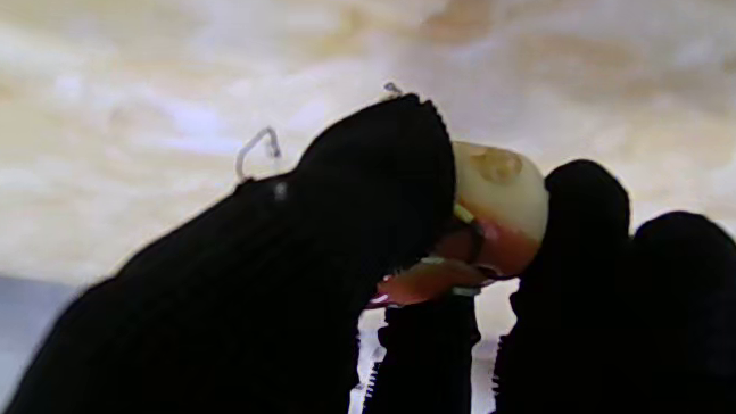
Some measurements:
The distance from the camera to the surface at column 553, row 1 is 13.0 centimeters.
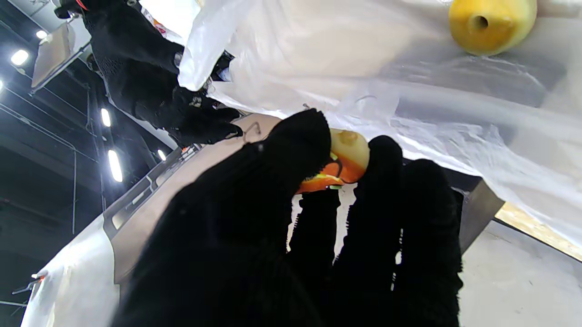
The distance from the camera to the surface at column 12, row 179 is 279.3 centimeters.
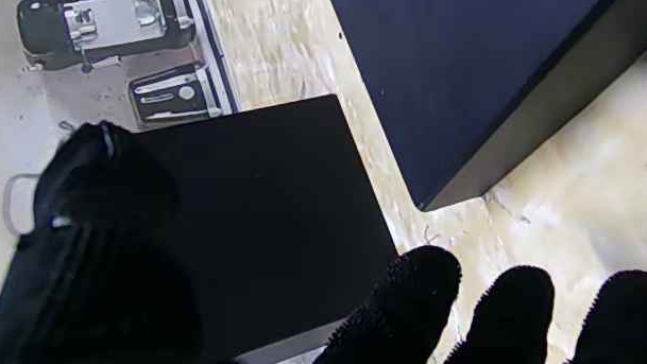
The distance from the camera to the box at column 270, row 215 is 35.6 centimeters.
